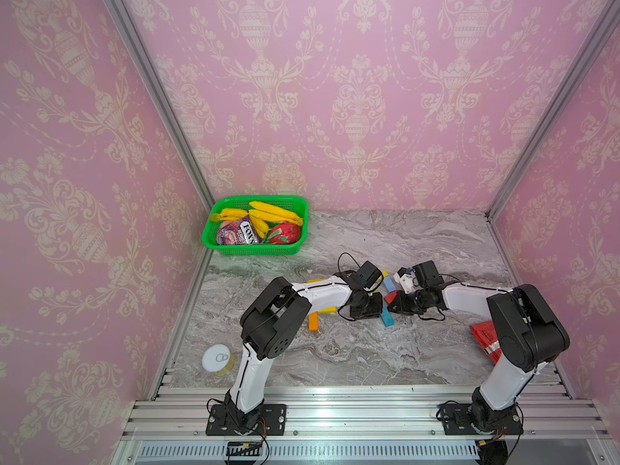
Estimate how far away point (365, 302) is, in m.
0.82
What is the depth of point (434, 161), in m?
1.06
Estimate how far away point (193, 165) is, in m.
1.04
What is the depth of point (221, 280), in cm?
103.4
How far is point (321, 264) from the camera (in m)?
1.07
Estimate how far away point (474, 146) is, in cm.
101.4
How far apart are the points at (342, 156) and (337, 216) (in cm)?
27.3
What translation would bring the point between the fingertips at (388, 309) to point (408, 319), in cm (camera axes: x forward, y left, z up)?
-1.5, -6.3, -2.8
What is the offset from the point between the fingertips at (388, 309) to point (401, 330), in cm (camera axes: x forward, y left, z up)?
-3.8, -3.6, -5.7
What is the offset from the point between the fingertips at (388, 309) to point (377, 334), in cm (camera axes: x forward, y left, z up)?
-4.9, 4.1, -6.6
